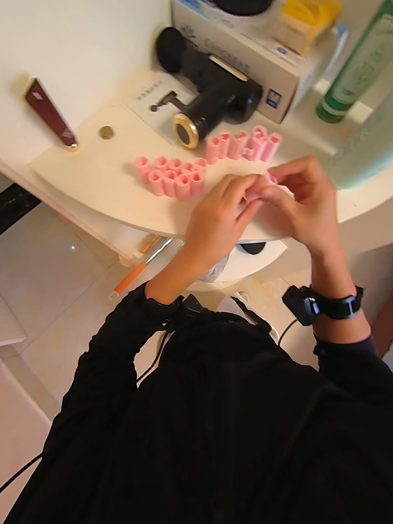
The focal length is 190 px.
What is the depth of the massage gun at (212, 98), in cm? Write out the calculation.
Opposite edges: (154, 42), (256, 109)
Actual size ≈ 18.7 cm
Size in the image = √((256 − 154)² + (109 − 42)²) = 122 px
Distance = focal length × actual size / size in the image = 190 × 18.7 / 122 = 29.1 cm
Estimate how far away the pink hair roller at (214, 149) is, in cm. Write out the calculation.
Opposite edges: (213, 136), (211, 165)
Actual size ≈ 4.2 cm
Size in the image = √((213 − 211)² + (165 − 136)²) = 29 px
Distance = focal length × actual size / size in the image = 190 × 4.2 / 29 = 27.5 cm
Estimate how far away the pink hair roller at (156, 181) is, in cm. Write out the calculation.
Opposite edges: (154, 169), (158, 196)
Actual size ≈ 3.8 cm
Size in the image = √((158 − 154)² + (196 − 169)²) = 27 px
Distance = focal length × actual size / size in the image = 190 × 3.8 / 27 = 26.7 cm
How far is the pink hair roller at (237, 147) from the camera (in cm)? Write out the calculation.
Opposite edges: (242, 131), (232, 159)
Actual size ≈ 4.4 cm
Size in the image = √((242 − 232)² + (159 − 131)²) = 30 px
Distance = focal length × actual size / size in the image = 190 × 4.4 / 30 = 27.9 cm
